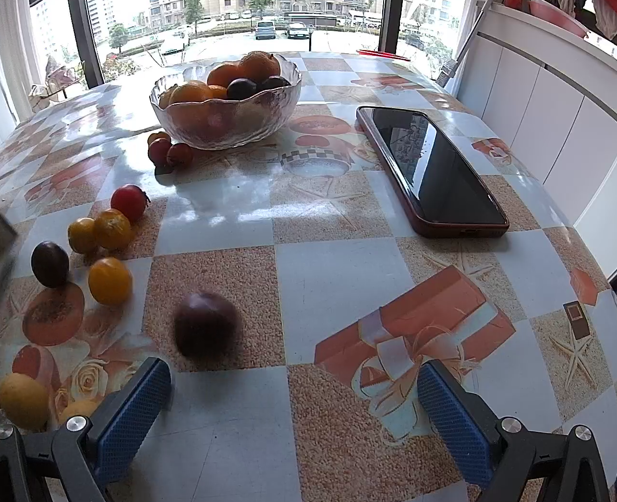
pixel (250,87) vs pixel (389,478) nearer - Pixel (389,478).
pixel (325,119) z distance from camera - 25.0 cm.
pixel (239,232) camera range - 15.6 cm.
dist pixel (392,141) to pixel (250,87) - 11.2 cm.
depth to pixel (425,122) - 24.4 cm.
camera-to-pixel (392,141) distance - 21.2 cm.
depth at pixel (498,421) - 6.0 cm.
